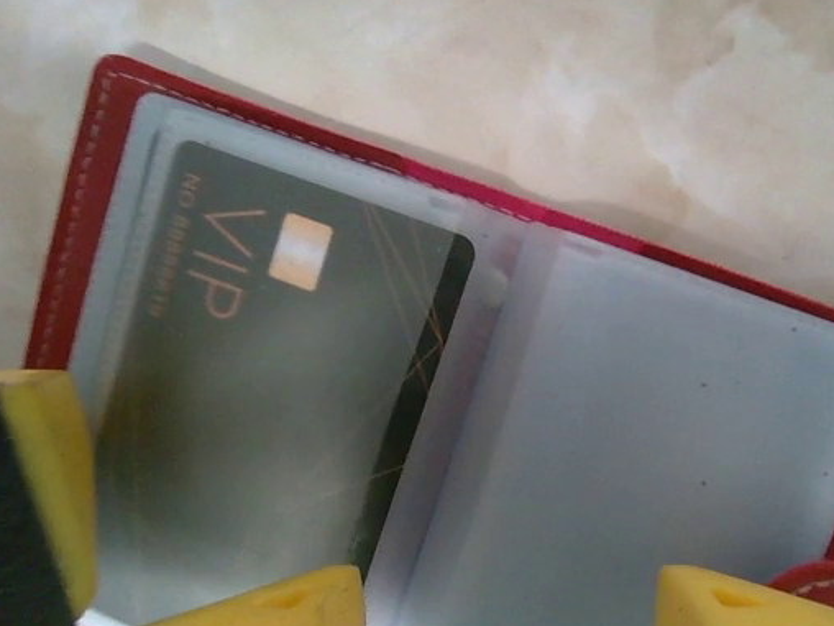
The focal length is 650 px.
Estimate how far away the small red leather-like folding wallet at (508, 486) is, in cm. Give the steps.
Real size ≈ 13.8 cm
Endpoints: (36, 312), (764, 581)
Size in the image = sqrt((764 - 36)^2 + (581 - 312)^2) = 776 px
Distance = focal length * real size / size in the image = 650 * 13.8 / 776 = 11.6 cm
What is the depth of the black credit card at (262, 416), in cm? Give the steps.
Real size ≈ 5.3 cm
Endpoints: (116, 367), (402, 464)
Size in the image = sqrt((402 - 116)^2 + (464 - 367)^2) = 302 px
Distance = focal length * real size / size in the image = 650 * 5.3 / 302 = 11.4 cm
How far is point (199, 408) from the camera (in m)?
0.110
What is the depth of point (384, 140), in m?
0.114
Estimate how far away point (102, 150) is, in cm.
11.6
